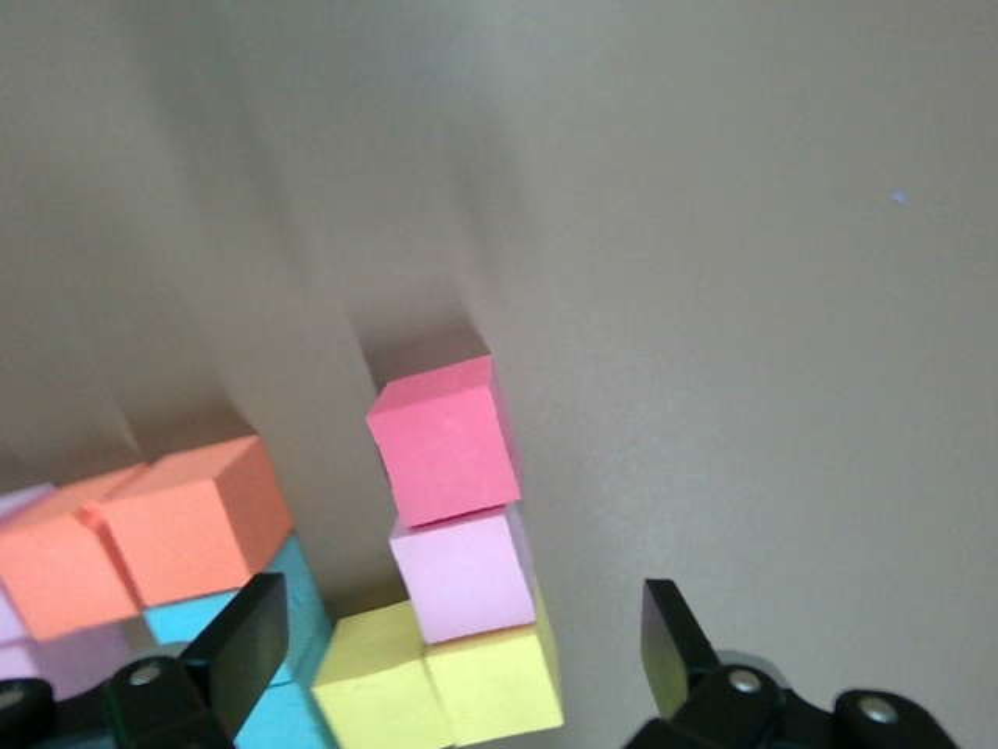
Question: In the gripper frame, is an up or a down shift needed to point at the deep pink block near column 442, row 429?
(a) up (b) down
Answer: a

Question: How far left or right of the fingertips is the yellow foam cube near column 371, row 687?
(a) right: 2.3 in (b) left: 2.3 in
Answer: b

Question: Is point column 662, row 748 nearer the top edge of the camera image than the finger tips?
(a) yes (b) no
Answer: b

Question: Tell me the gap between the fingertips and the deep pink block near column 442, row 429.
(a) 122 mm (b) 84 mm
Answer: a

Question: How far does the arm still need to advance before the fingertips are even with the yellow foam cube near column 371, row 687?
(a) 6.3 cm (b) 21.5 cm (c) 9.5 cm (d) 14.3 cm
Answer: d

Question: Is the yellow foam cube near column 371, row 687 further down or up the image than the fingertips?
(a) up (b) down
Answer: b

